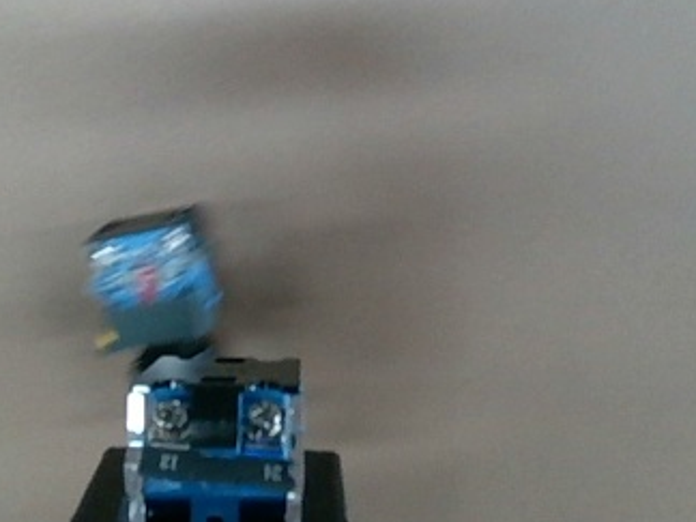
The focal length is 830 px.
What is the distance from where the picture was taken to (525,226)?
294mm

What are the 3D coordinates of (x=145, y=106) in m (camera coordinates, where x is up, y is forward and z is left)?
(0.052, 0.275, 0.069)

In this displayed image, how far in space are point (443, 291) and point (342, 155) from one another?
0.199 feet

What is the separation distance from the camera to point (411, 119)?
0.28 metres

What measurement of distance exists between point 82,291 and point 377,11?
0.14 metres

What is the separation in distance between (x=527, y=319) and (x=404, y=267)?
48mm

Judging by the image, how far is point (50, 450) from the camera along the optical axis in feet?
1.03

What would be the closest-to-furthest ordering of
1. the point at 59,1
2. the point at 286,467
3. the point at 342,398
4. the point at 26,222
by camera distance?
the point at 286,467
the point at 59,1
the point at 26,222
the point at 342,398

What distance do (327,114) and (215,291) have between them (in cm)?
7.2

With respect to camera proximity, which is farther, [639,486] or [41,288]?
[639,486]

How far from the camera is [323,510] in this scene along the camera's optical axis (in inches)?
5.41

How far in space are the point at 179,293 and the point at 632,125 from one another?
0.16 m

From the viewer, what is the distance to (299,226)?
0.29 meters

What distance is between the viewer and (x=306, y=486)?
0.14 meters

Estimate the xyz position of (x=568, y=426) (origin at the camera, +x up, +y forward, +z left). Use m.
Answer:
(-0.060, 0.319, -0.080)

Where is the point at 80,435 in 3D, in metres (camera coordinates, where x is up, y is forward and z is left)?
(-0.066, 0.313, 0.102)

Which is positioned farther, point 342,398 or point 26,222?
point 342,398

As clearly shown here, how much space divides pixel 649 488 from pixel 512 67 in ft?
0.56

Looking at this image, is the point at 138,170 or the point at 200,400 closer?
the point at 200,400

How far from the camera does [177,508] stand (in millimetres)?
139

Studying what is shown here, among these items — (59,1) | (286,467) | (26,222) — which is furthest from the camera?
(26,222)

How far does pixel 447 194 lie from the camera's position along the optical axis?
289 mm

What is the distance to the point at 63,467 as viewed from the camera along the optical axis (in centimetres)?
31.8
